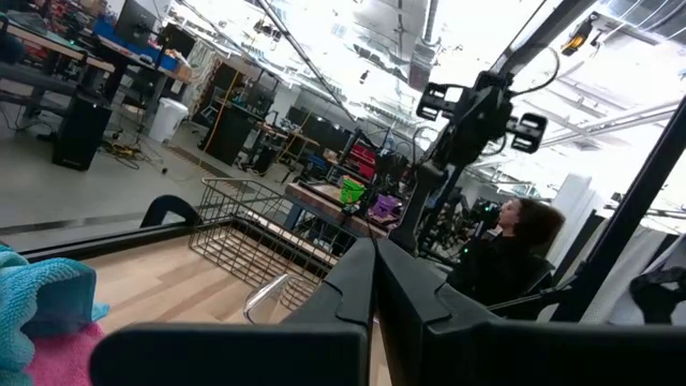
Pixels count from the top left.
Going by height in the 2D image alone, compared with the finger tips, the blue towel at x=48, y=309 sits lower.
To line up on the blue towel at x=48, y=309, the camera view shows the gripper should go down.
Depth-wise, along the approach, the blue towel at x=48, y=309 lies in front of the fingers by 11.7 cm.
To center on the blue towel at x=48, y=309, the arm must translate left.
